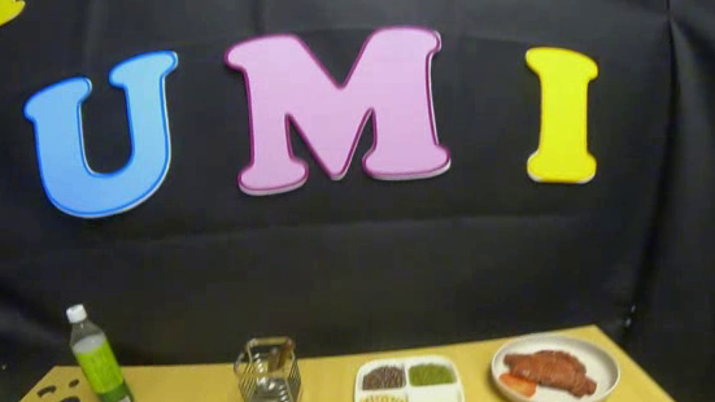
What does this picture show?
A table with a bottle, a small metal holder, a divided white tray and a plate of food stands in front of a black backdrop with big colourful letters on it.
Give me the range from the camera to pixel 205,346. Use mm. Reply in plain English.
Pixel 205,346 sits about 748 millimetres away.
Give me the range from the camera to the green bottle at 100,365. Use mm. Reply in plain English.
It's 530 millimetres away.
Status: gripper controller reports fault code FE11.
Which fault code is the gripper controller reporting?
The gripper controller is reporting fault code FE11.
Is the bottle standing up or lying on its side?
Standing up
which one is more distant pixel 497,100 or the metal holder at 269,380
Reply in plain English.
Looks like pixel 497,100.
